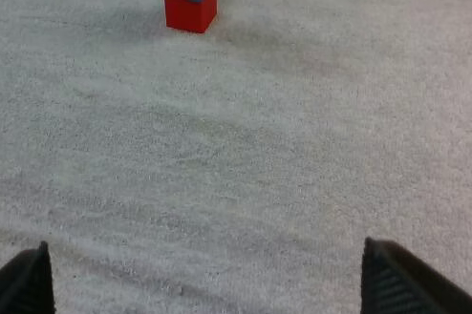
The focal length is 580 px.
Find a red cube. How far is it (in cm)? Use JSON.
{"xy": [186, 14], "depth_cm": 55.4}
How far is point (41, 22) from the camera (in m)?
0.597
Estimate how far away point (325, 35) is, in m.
0.547
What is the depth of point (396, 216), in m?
0.394
